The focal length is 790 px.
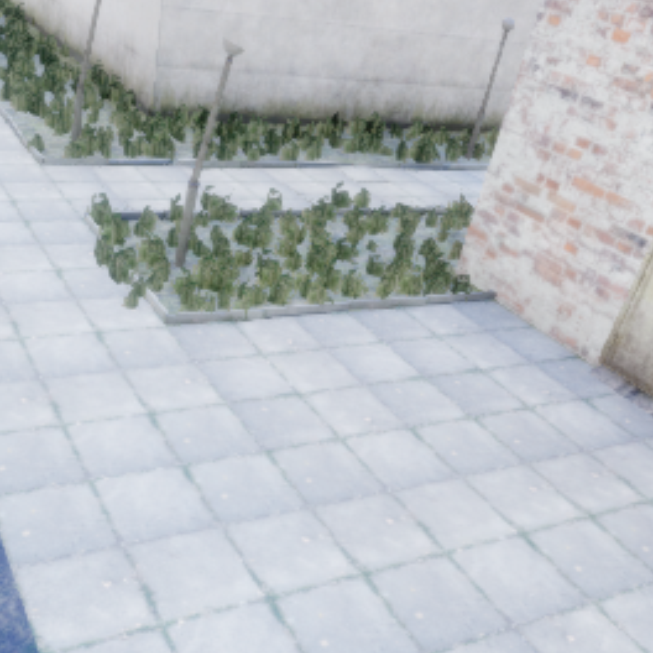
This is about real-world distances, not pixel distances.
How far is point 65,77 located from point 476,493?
60.8 ft

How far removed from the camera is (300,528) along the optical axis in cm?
761

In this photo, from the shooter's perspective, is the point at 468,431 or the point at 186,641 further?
the point at 468,431

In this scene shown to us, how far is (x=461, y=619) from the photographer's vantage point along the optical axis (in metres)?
6.96

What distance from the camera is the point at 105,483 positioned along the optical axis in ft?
24.8

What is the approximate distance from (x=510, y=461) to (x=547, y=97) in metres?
6.19

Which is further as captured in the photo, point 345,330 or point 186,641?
point 345,330

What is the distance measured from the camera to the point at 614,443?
34.2ft

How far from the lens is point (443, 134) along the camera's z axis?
24038mm

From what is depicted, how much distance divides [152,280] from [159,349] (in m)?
1.80

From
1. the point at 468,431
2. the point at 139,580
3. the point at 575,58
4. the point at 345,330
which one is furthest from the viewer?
the point at 575,58

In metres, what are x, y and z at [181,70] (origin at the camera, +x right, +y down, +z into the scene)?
(-3.76, -6.25, 20.67)

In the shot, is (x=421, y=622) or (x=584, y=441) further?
(x=584, y=441)

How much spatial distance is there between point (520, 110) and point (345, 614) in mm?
9388

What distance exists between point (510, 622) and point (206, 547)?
9.31 feet

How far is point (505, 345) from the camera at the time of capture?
41.1 feet

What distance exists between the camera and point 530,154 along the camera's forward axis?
43.9ft

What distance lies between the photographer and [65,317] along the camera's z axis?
10483mm

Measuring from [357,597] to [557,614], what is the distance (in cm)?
190

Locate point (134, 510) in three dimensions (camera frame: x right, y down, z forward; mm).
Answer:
(-1866, 1799, 7302)

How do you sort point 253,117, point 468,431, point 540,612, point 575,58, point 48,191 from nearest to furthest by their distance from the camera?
1. point 540,612
2. point 468,431
3. point 575,58
4. point 48,191
5. point 253,117

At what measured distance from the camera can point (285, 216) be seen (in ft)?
50.9

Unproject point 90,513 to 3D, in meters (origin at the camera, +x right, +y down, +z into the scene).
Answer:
(-2.26, 1.79, 7.13)
